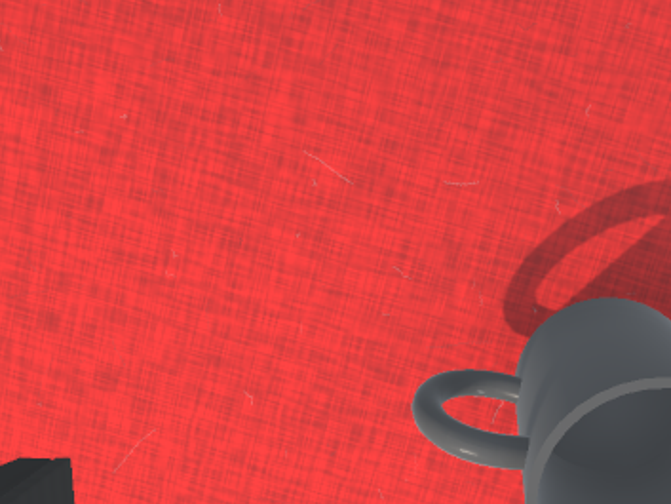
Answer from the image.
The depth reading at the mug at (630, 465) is 29.9 centimeters.
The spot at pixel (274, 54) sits 30.7 centimeters from the camera.
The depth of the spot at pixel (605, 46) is 28.2 centimeters.
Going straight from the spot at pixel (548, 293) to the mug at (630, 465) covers 7.7 centimeters.
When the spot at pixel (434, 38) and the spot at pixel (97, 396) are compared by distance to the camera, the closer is the spot at pixel (434, 38).
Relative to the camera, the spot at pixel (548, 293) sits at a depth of 29.9 centimeters.
